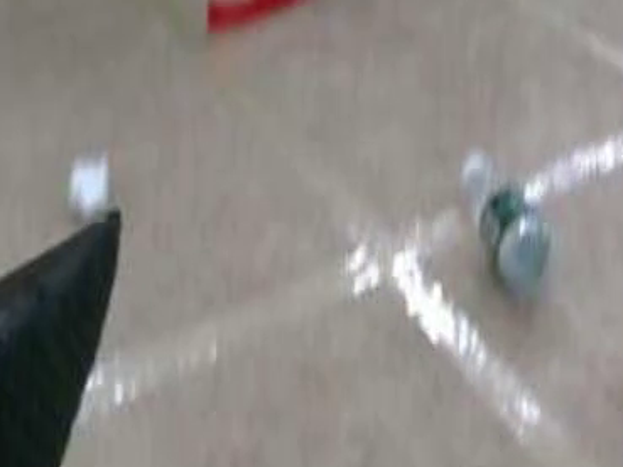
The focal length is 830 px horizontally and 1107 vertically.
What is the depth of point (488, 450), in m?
0.707
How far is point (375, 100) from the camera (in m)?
1.080
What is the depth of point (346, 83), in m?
1.109
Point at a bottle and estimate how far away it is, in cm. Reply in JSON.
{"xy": [515, 235], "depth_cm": 83.7}
